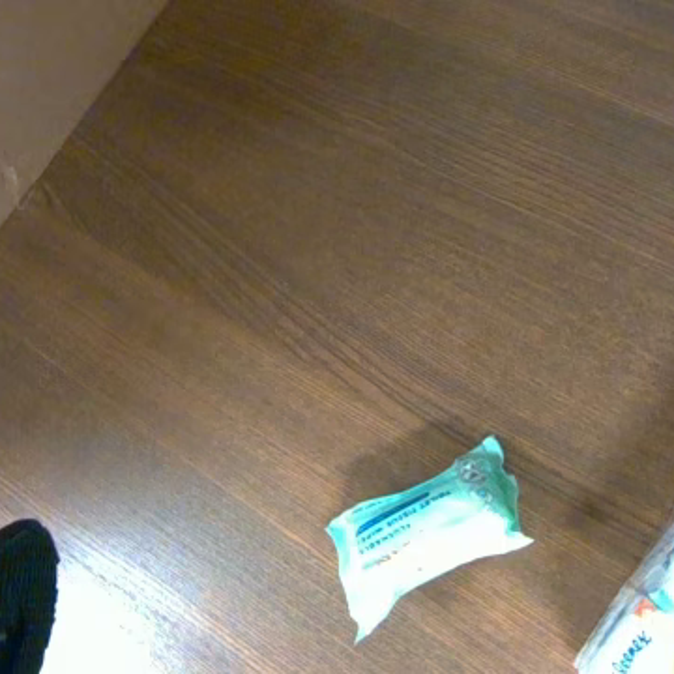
whats the distance to the teal wipes packet from the gripper fingers
Use centimetres. Just the number. 26.0
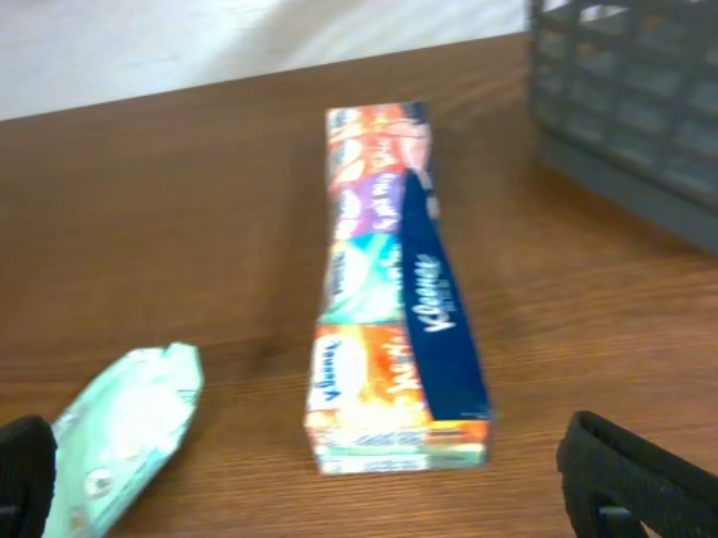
whats the distance to the teal wipes packet seen at [120, 428] from the gripper fingers
Use centimetres. Just the number. 16.7
